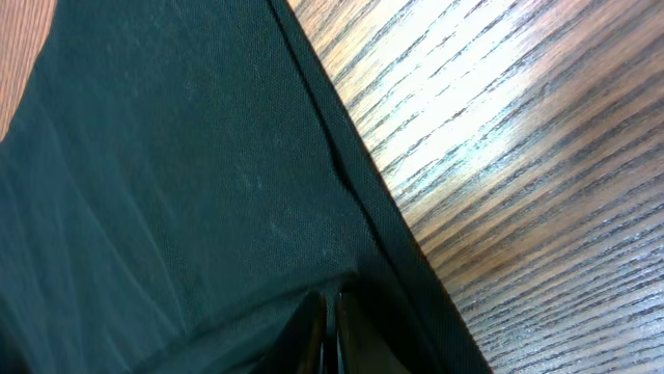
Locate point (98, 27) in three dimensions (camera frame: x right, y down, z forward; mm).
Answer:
(-113, -78, 164)

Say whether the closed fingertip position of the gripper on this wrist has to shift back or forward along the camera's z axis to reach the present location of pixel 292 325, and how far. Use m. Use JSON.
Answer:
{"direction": "back", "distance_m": 0.024}

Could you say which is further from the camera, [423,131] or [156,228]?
[156,228]

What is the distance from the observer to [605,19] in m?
0.074

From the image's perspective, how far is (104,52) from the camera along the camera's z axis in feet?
0.540

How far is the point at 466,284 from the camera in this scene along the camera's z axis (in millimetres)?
102

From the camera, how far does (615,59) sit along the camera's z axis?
0.075 metres

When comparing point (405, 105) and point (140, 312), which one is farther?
point (140, 312)

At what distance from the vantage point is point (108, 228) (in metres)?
0.197

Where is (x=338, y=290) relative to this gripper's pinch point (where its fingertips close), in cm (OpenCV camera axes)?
(0.4, 0.3, 2.7)

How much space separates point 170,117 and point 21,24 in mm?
141

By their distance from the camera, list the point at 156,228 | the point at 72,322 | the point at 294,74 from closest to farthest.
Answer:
the point at 294,74 → the point at 156,228 → the point at 72,322

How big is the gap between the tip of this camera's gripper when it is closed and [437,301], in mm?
36

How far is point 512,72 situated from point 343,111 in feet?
0.160

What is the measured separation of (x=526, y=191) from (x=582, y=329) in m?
0.040

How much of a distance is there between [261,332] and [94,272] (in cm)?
14.3

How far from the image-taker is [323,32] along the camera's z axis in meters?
0.107

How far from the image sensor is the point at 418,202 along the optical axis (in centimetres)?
10.4

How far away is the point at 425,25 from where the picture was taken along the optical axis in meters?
0.092

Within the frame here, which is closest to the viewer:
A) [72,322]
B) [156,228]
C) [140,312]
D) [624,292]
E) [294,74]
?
[624,292]

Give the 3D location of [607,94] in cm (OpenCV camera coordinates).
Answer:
(6.4, -2.1, 7.6)

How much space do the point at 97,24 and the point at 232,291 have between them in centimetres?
14.6

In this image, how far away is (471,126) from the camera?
9.2cm

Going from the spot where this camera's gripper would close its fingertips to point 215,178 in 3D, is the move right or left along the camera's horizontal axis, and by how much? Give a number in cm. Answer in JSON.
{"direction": "left", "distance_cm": 4.8}

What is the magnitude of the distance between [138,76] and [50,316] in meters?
0.244

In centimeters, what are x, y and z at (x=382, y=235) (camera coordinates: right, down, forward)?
(1.7, 1.6, 11.0)

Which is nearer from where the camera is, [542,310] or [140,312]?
[542,310]
